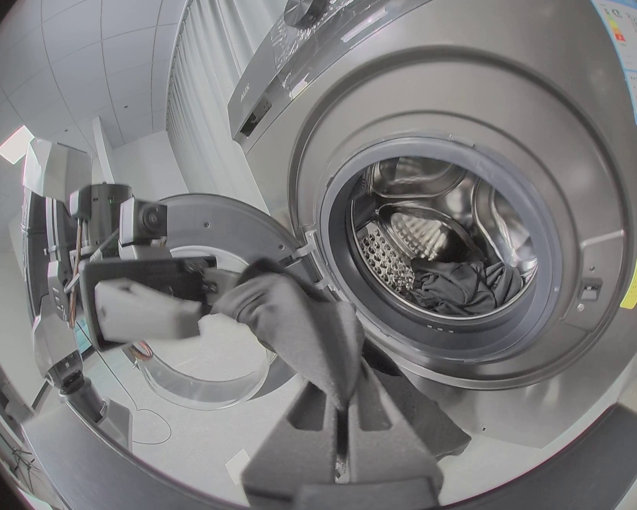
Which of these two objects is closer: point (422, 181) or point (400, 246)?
point (422, 181)

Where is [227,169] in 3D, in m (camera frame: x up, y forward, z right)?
(0.772, 1.677, -0.852)

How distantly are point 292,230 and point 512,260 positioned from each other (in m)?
0.503

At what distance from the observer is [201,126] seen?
5.686ft

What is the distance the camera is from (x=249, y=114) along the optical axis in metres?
0.279

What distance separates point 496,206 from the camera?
31.8 cm

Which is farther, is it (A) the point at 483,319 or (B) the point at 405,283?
(B) the point at 405,283

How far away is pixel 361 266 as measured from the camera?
1.260 ft

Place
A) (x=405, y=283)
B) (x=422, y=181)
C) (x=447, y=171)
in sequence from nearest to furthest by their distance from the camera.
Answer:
(x=447, y=171) < (x=422, y=181) < (x=405, y=283)

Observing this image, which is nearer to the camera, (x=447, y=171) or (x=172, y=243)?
(x=172, y=243)

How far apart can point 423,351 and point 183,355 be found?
0.445 metres

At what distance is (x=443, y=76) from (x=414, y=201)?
0.396 meters

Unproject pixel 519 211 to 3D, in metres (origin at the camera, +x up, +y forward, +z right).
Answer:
(0.034, 0.110, 0.159)

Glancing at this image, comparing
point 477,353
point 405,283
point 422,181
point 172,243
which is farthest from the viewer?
point 405,283

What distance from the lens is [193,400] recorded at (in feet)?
1.019

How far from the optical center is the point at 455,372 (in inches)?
10.22

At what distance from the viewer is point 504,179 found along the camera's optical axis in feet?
0.356

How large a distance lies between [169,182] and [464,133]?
15.046 feet

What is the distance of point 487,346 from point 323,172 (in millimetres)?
326

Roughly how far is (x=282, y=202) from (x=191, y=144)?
2.852 m

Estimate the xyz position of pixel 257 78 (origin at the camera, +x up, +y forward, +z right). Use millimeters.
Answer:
(261, 231, -98)

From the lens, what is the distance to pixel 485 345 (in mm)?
199

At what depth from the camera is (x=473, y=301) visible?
0.310 meters
